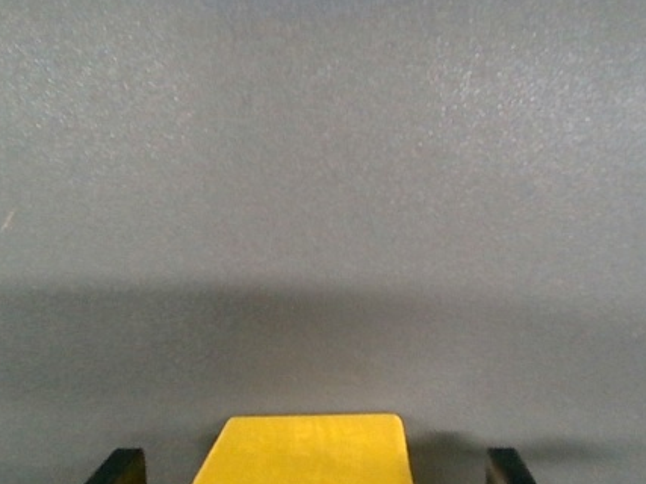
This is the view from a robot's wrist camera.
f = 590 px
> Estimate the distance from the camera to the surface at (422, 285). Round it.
around 6 in
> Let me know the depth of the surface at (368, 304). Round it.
around 6 in
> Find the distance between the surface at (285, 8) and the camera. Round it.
around 6 in
